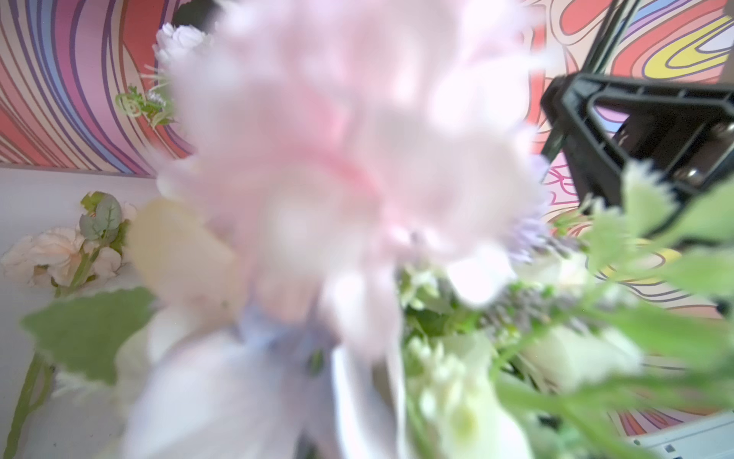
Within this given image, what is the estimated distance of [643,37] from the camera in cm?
48.2

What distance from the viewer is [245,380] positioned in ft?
0.145

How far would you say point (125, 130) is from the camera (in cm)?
44.6

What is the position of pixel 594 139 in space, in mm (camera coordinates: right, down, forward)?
(112, -40, 127)

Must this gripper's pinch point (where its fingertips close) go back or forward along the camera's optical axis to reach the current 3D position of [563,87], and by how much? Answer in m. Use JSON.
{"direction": "forward", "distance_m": 0.033}

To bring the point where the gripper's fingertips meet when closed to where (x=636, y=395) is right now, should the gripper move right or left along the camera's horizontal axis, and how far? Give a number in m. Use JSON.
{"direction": "right", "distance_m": 0.055}

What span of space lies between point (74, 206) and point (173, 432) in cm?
50.5

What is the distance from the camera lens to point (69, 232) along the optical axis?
274 mm

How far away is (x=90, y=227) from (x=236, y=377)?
0.384 meters

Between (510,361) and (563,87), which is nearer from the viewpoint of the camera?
(510,361)

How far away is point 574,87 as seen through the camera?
12.5cm

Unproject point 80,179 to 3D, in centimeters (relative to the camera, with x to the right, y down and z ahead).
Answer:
(-45.2, -6.7, 40.0)

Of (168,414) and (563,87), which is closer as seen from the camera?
(168,414)

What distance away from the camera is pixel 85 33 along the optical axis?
1.176 ft

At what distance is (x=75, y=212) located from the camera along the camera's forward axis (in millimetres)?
356

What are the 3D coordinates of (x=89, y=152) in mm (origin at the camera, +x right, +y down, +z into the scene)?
(-470, -115, 430)

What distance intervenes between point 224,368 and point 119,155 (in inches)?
23.98

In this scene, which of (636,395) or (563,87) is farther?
(563,87)

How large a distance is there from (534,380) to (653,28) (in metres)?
0.743

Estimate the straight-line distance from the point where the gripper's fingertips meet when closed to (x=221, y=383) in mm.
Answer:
62

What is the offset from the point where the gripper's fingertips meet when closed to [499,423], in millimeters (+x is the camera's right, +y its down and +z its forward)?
(23, -20, -51)

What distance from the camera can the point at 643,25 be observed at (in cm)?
48.1

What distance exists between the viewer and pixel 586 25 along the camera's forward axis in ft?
1.734

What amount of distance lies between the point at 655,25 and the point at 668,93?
0.594 m
